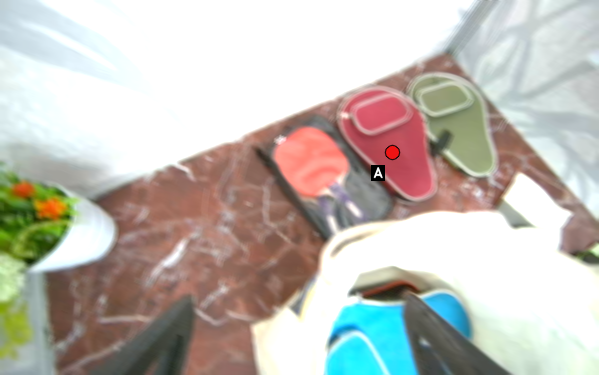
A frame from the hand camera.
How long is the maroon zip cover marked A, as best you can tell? I'd say 10.9 inches.
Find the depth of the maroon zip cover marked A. 18.7 inches.
